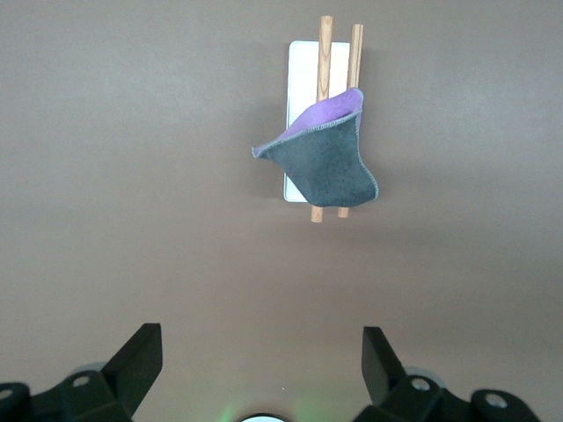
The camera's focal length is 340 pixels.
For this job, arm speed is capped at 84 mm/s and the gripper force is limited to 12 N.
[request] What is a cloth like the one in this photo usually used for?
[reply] It is usually used for wiping or drying things.
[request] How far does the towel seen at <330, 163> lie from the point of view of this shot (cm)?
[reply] 41.9
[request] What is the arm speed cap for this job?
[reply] 84 mm/s
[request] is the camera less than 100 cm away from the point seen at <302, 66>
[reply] Yes.
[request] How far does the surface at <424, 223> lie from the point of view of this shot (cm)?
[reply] 57.9
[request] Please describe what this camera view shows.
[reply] A two-tone purple and grey-blue cloth is draped over two wooden rods, with a white rounded rectangular piece beneath them. They are on a plain greyish-beige surface. Two black gripper fingers reach in from the bottom corners.
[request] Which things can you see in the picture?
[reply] I can see a purple and grey-blue cloth, two wooden rods, a white rounded rectangular piece, a plain surface and two black gripper fingers.
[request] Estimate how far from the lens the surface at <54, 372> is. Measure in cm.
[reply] 62.7
